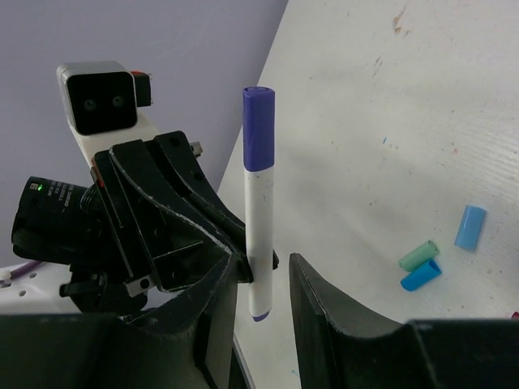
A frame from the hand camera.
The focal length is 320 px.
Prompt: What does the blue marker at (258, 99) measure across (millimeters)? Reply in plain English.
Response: Best guess: 12 millimeters.

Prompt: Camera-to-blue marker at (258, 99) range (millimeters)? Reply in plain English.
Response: Roughly 110 millimeters.

